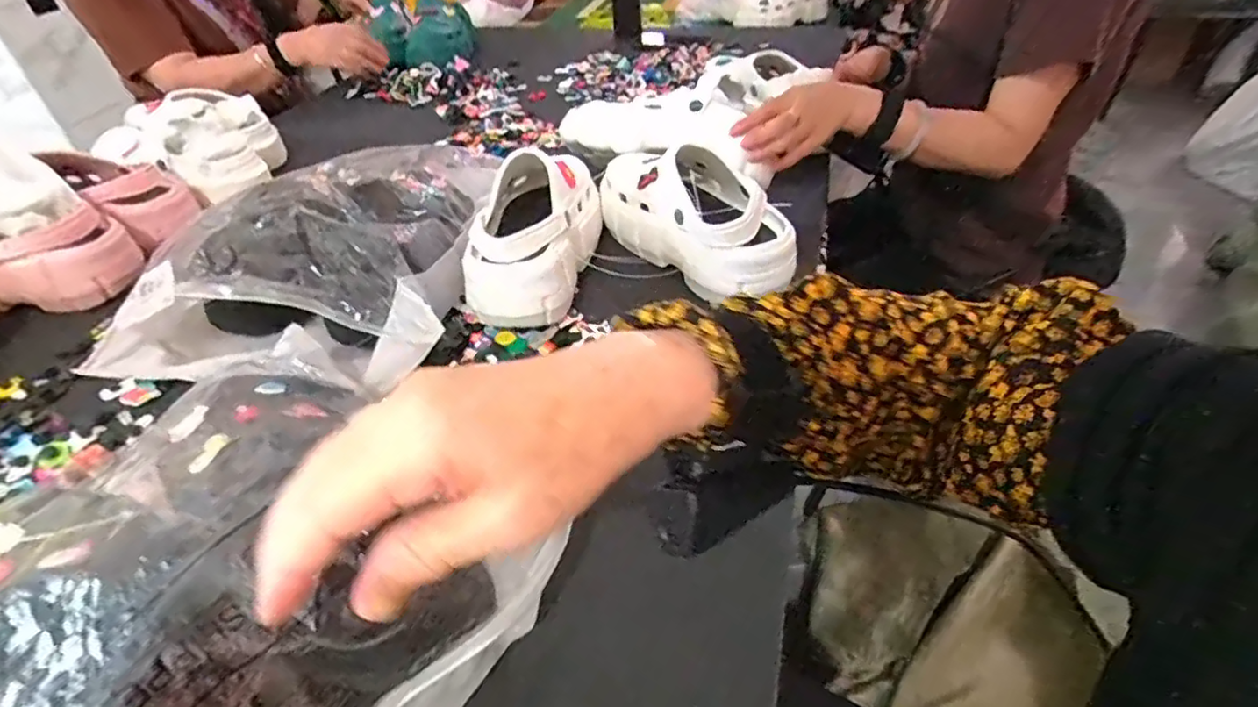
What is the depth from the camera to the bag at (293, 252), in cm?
58.8
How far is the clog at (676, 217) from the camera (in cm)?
62.0
